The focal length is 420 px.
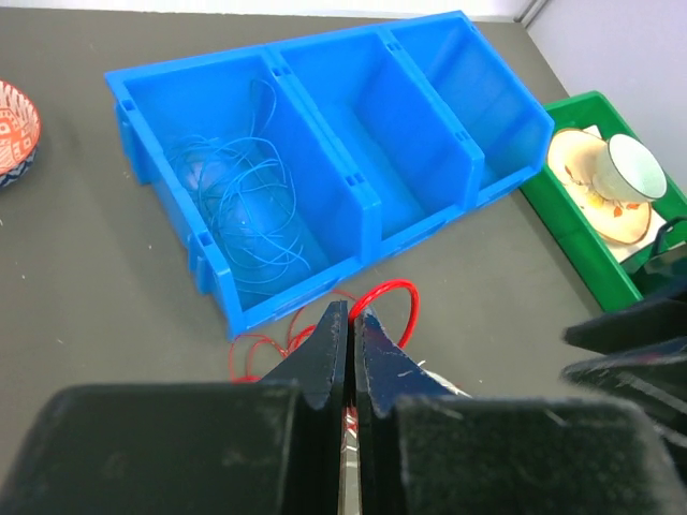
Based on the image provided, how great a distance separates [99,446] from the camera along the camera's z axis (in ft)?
0.103

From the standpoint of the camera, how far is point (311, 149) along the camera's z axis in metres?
0.405

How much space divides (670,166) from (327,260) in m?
0.634

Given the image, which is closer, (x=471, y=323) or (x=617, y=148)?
(x=471, y=323)

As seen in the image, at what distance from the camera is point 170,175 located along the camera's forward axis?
0.328 meters

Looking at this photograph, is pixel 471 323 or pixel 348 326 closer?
pixel 348 326

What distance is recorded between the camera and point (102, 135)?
44.3 centimetres

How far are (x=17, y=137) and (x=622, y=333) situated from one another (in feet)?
1.802

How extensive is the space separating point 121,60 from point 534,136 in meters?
0.517

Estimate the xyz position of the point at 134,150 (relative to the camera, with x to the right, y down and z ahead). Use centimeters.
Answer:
(-19.5, -9.8, 37.9)

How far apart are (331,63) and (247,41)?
160 millimetres

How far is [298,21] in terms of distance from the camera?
2.027ft

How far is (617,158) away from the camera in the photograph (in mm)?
594

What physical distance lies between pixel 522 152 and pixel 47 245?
0.558 metres

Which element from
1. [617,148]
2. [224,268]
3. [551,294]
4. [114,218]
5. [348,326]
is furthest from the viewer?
[617,148]

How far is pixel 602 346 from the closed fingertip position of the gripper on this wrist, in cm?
25.5

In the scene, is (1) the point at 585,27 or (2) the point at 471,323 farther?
(1) the point at 585,27

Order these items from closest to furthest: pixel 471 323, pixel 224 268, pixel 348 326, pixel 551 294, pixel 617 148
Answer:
pixel 348 326, pixel 224 268, pixel 471 323, pixel 551 294, pixel 617 148

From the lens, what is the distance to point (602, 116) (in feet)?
2.285

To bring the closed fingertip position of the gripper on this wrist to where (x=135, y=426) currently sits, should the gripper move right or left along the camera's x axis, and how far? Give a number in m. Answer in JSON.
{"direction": "left", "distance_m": 0.017}

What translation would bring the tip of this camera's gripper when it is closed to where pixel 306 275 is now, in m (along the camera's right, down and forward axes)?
(-0.047, -0.001, 0.303)

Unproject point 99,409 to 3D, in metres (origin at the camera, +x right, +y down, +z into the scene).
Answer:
(-0.020, 0.012, 0.033)

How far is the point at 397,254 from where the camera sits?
504 millimetres

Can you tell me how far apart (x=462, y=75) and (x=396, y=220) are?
0.803 ft

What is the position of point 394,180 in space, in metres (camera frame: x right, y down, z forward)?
(0.059, -0.101, 0.546)

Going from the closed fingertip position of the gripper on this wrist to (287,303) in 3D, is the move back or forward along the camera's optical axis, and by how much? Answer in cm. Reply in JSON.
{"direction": "forward", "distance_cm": 22.8}

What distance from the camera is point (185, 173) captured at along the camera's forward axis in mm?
453
